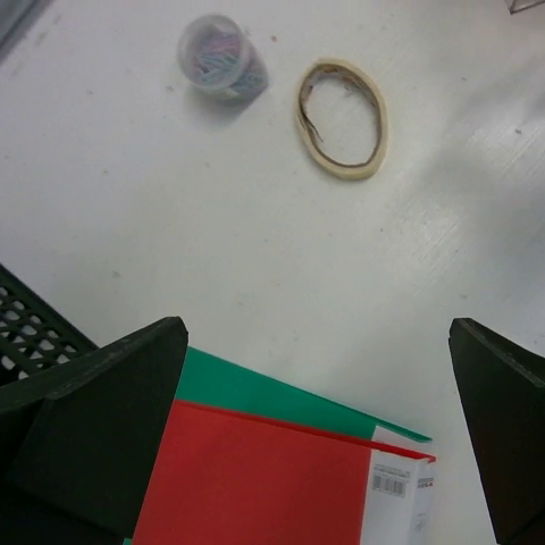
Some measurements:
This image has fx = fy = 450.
- Suppose the picture is rotated 360 degrees. Which side of the gripper would the folder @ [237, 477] then be on, right or left?
1: left
2: right
- 1
- If you trim the photo inward from its right edge, which gets cut off first, the tape roll or the folder?
1: the folder
2: the tape roll
- 2
